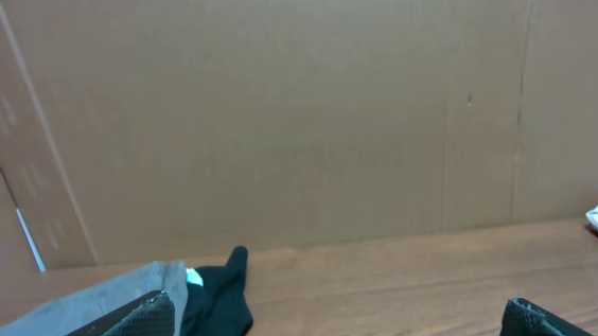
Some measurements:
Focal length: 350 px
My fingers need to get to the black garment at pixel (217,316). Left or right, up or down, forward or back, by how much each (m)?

left 0.159 meters, down 0.269 meters, forward 0.254 meters

